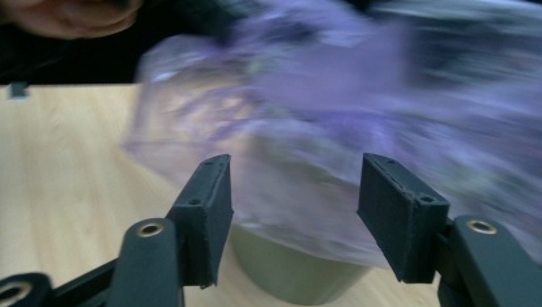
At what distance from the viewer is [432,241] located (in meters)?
0.075

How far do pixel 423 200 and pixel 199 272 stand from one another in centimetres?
6.3

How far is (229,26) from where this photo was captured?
0.160 m

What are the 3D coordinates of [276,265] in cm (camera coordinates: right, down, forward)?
(0.5, 10.5, 26.4)

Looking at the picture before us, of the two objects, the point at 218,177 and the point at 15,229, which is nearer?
the point at 218,177

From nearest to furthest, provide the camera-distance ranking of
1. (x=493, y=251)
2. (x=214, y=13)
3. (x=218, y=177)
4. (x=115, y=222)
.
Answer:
(x=493, y=251) → (x=218, y=177) → (x=214, y=13) → (x=115, y=222)

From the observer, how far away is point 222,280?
11.55 inches

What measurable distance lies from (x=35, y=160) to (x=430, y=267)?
0.432 meters

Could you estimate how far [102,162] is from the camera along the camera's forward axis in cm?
37.7

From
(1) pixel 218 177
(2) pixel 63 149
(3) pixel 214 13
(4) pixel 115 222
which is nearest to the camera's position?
(1) pixel 218 177

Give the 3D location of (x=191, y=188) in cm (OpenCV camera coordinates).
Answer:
(-2.2, 1.0, 8.0)

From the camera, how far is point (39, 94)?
17.94 inches

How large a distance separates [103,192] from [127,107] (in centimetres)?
21.1

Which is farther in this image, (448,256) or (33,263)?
(33,263)

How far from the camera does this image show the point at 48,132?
39.4cm

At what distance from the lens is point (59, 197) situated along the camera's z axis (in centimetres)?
31.6

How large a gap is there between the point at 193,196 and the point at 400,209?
0.057 m

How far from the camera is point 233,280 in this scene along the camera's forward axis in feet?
0.972

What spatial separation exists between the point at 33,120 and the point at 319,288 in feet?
1.460

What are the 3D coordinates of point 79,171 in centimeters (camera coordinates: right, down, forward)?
(-24.0, 2.3, 35.3)

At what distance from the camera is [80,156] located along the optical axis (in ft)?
1.230

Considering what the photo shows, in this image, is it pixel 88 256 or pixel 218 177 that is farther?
pixel 88 256

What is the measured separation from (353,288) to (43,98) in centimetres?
53.5
